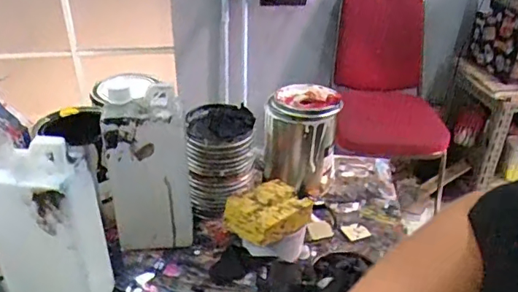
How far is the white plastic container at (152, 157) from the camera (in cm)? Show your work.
Opposite edges: (128, 86), (142, 249)
Actual span ≈ 20.5 cm
Span in pixels = √((142 − 128)² + (249 − 86)²) = 164 px
Focal length ≈ 500 px
Depth = focal length × actual span / span in pixels = 500 × 20.5 / 164 = 62.5 cm
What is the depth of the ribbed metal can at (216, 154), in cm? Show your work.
Opposite edges: (217, 103), (217, 219)
Actual span ≈ 16.7 cm
Span in pixels = 219 − 103 = 116 px
Depth = focal length × actual span / span in pixels = 500 × 16.7 / 116 = 72.0 cm
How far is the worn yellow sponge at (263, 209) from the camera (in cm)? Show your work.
Opposite edges: (229, 230), (307, 197)
Actual span ≈ 10.7 cm
Span in pixels = √((307 − 229)² + (230 − 197)²) = 85 px
Depth = focal length × actual span / span in pixels = 500 × 10.7 / 85 = 62.9 cm
